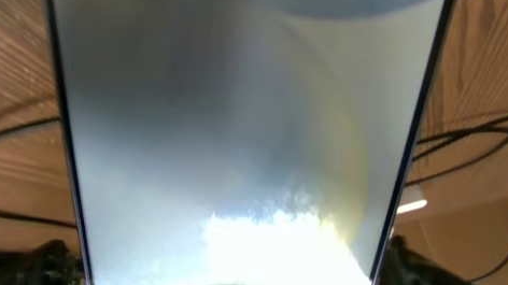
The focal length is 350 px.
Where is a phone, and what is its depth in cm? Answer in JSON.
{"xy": [245, 51], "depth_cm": 6.2}
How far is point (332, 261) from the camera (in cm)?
8.4
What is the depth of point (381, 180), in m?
0.075
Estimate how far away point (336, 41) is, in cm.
6.2
